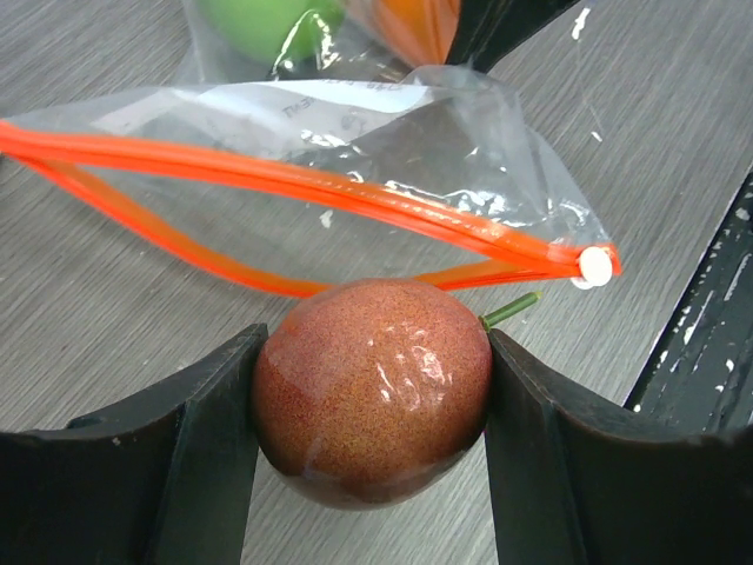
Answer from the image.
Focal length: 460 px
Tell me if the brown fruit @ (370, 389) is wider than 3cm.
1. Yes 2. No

1. Yes

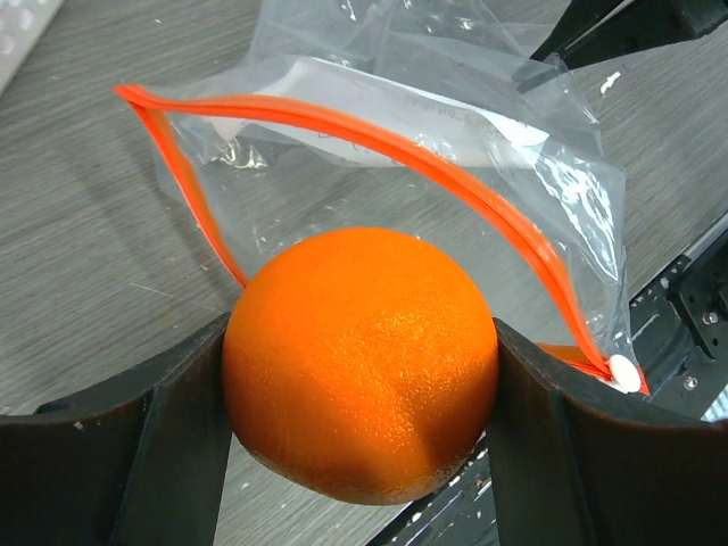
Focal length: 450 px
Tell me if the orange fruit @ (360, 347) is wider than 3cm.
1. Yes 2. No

1. Yes

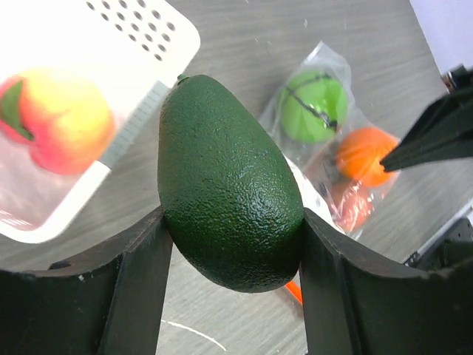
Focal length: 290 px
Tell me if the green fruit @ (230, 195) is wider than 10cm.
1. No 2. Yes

1. No

